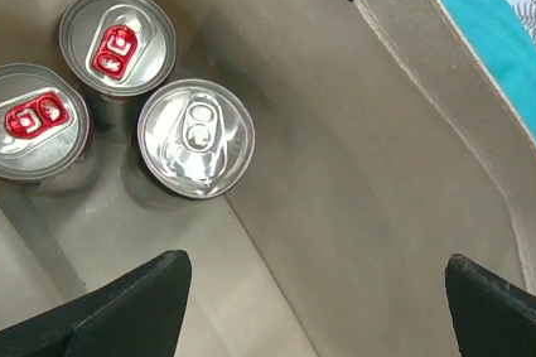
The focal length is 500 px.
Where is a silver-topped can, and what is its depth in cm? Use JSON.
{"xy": [116, 33], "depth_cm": 22.7}
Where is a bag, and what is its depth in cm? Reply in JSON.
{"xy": [396, 164], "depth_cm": 22.1}
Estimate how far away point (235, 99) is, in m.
0.234
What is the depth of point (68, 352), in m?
0.081
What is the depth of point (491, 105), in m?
0.165
